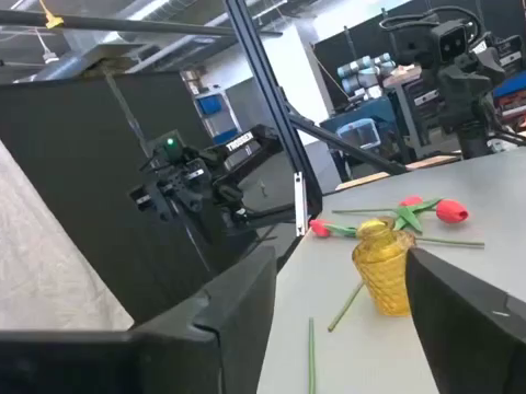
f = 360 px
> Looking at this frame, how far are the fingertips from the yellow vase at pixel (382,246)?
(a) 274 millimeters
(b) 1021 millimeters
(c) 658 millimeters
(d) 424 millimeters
a
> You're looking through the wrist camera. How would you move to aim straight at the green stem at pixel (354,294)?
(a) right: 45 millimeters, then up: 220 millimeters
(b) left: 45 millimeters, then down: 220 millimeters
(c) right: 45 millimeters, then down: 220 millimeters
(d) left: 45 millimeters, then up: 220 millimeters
c
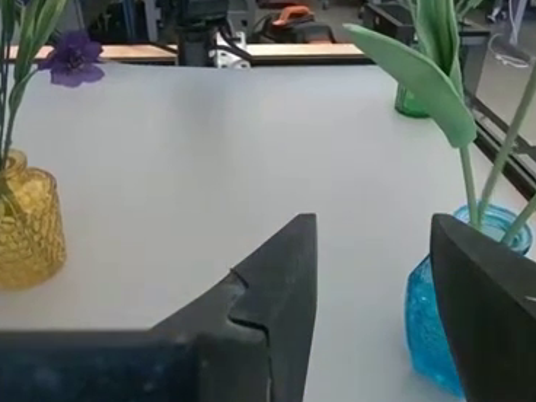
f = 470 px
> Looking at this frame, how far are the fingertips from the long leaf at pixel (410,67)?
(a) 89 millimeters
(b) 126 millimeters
a
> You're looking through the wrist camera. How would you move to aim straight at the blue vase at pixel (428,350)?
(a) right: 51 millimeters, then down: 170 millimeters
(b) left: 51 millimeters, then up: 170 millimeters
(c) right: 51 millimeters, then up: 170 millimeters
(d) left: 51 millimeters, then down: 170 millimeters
a
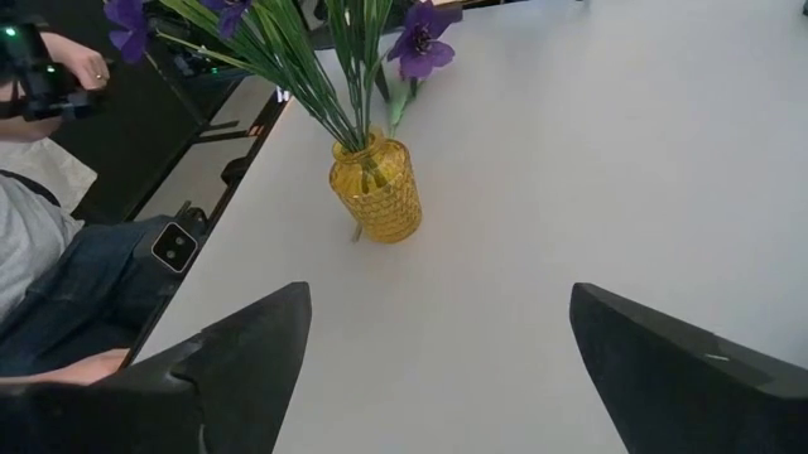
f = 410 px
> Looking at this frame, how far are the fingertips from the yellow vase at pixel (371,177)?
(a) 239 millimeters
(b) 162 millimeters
a
